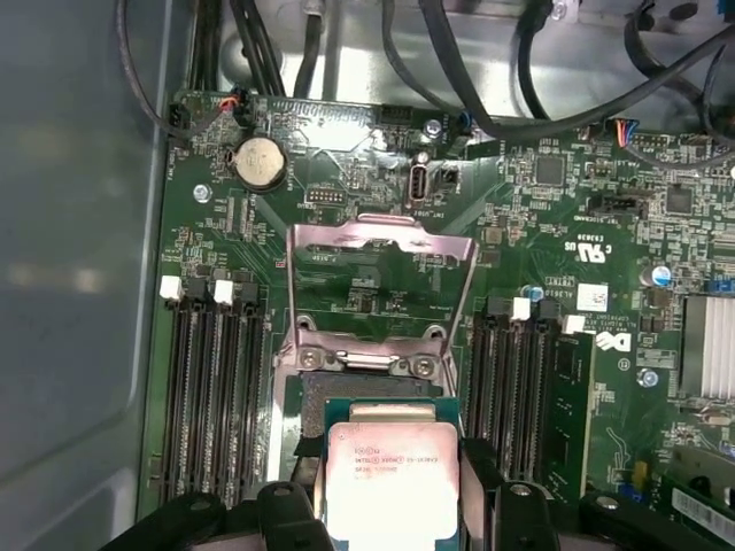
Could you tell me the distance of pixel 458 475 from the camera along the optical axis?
13.9cm

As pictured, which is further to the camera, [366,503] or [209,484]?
[209,484]

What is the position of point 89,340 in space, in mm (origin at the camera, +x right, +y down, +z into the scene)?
(-93, 20, 151)

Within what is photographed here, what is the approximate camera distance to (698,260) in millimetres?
197

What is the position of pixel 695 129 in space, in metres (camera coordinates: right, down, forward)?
(0.155, -0.072, 0.212)

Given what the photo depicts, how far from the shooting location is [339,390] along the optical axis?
187mm

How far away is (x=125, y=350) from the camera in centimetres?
17.6

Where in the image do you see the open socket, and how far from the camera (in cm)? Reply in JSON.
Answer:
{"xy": [369, 387], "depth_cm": 18.7}

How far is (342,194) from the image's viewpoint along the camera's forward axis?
19.4 centimetres

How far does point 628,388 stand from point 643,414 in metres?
0.013

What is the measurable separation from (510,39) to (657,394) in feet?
0.568

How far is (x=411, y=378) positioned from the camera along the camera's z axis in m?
0.188

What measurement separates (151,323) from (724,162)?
0.258 meters

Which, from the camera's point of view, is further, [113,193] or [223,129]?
[223,129]

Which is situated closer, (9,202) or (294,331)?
(9,202)

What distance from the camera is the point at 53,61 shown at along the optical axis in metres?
0.123

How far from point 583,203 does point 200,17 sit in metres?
0.193

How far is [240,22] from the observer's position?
202mm

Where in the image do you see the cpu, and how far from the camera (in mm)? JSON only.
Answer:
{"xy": [389, 473], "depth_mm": 143}
